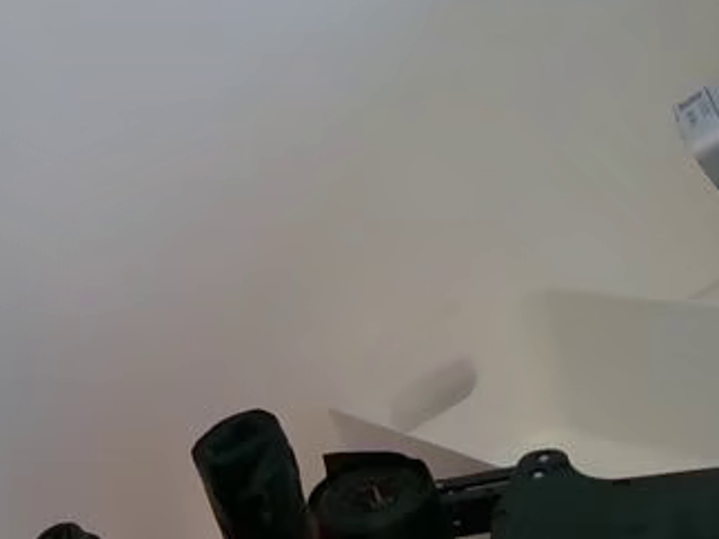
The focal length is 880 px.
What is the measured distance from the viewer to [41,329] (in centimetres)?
48.6

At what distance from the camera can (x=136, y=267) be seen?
0.52 metres

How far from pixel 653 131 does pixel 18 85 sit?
53.0 cm

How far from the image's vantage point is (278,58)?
566mm

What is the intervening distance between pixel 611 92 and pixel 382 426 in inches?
15.59

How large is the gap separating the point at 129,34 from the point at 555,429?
1.287 ft

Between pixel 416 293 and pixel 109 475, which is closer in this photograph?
pixel 109 475

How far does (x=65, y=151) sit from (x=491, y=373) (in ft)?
1.06

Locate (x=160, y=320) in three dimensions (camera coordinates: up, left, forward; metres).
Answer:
(-0.031, 0.123, 0.531)

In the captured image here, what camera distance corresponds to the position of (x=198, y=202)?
0.54 metres

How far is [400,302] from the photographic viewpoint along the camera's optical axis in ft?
2.11

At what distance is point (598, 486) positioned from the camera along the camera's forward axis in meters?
0.31

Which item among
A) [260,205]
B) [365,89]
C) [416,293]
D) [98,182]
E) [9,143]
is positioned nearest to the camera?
[9,143]

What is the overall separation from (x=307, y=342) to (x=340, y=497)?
0.29 meters

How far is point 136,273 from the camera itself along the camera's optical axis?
51.9 centimetres

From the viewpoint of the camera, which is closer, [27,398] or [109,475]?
[27,398]

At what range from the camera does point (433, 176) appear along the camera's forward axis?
64.9cm

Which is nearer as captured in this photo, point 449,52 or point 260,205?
point 260,205

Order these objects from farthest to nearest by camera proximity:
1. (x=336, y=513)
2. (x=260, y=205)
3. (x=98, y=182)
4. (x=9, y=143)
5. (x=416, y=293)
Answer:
(x=416, y=293) → (x=260, y=205) → (x=98, y=182) → (x=9, y=143) → (x=336, y=513)

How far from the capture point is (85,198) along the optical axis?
49.7 cm

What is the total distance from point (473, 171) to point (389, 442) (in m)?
0.26

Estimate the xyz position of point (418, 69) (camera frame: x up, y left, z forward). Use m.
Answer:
(0.136, -0.038, 0.632)

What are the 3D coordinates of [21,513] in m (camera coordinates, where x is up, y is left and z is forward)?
(-0.144, 0.200, 0.486)
